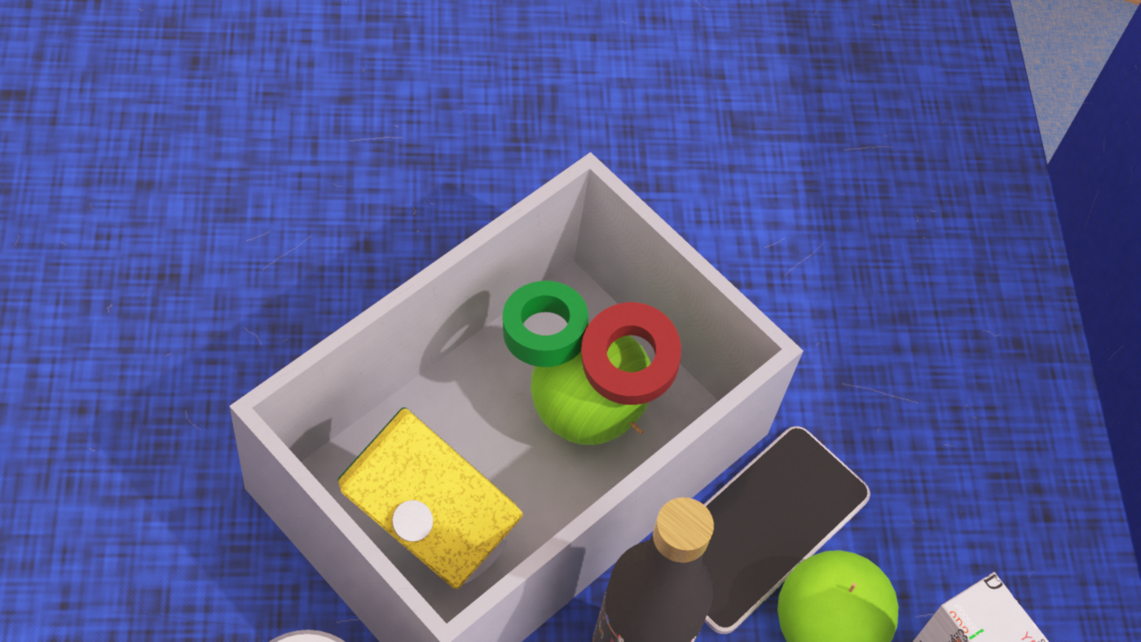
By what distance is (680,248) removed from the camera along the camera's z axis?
1.102 meters

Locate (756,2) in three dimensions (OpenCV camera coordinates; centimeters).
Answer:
(15.2, -26.1, 137.4)

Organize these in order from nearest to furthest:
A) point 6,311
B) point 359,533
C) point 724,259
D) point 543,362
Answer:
point 359,533, point 543,362, point 6,311, point 724,259

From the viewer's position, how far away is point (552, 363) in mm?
1087

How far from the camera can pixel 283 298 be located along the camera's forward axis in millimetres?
1194

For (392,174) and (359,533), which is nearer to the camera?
(359,533)

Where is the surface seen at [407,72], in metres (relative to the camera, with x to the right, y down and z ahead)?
(-0.127, -0.193, 1.306)

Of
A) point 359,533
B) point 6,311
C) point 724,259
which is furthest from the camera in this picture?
point 724,259

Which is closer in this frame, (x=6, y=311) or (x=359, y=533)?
(x=359, y=533)

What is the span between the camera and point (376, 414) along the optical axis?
1.151m

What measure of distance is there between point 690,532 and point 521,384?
317 mm

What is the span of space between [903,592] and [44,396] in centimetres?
59.5

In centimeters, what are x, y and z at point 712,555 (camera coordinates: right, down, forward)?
(9.5, 15.6, 111.5)

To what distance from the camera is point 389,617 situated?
101.3cm

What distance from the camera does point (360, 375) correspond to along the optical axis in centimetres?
109.8

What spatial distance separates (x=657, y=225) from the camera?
1.109 meters

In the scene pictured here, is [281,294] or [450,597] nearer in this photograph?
[450,597]

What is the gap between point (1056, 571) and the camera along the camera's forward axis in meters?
1.141

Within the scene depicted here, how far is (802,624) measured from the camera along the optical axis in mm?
1047

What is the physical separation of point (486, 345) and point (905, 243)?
0.330 m

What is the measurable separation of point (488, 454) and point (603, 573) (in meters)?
0.114

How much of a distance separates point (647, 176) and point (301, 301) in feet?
0.918

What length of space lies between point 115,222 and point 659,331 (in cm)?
41.7
